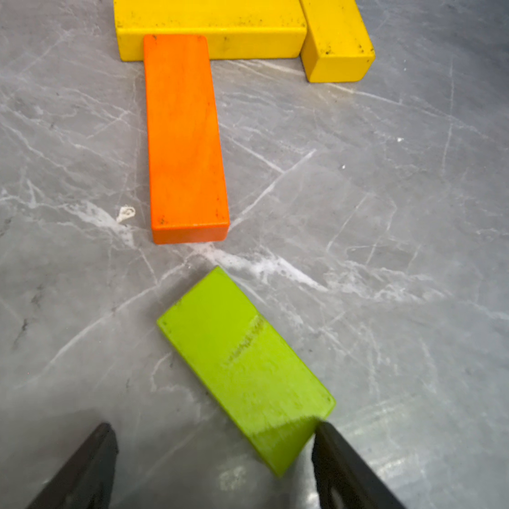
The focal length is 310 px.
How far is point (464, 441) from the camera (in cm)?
11.1
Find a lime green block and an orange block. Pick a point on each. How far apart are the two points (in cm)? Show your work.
Lime green block: at (254, 375), depth ≈ 9.7 cm
Orange block: at (188, 182), depth ≈ 11.5 cm
Gap across the image ≈ 6.6 cm
Depth gap = 11.5 - 9.7 = 1.8 cm
Distance = √(gap across the image² + depth gap²) = √(6.6² + 1.8²) = 6.8 cm
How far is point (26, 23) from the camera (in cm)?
14.8
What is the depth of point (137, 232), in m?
0.121
